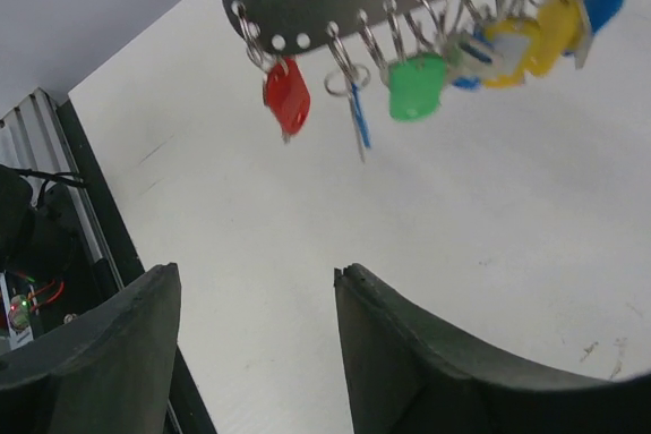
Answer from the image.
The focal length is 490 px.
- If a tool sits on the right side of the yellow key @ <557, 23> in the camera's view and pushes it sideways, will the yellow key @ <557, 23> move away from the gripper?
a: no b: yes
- a
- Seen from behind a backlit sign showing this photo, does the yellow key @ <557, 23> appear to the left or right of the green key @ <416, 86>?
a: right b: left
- b
